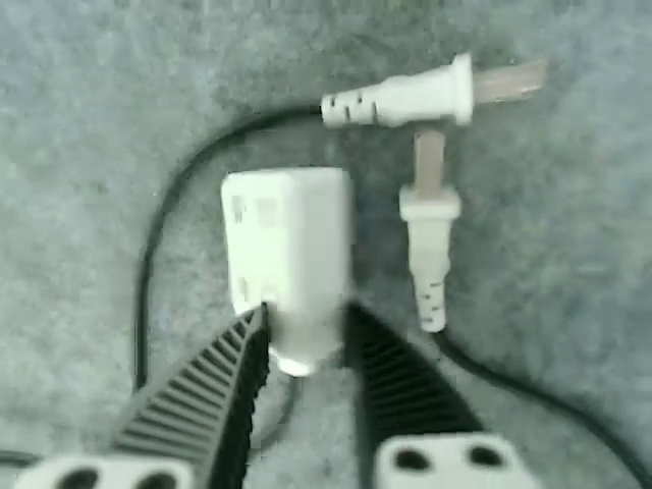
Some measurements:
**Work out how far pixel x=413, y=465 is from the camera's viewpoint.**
Approximately 7.4 centimetres.

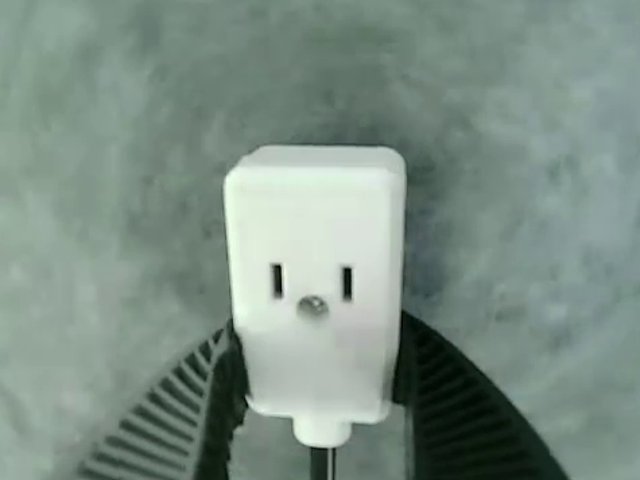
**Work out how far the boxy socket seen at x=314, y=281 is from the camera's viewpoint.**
Approximately 10.7 centimetres.

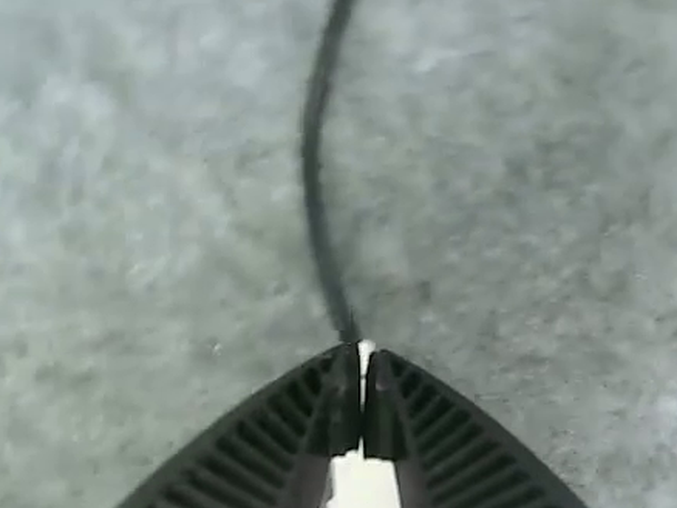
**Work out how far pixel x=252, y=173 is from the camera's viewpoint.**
Approximately 15.0 centimetres.

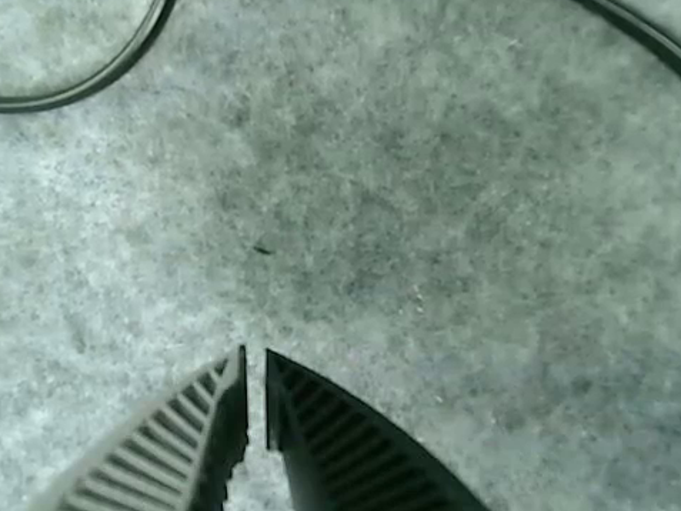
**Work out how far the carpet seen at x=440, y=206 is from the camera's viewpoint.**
Approximately 13.2 centimetres.

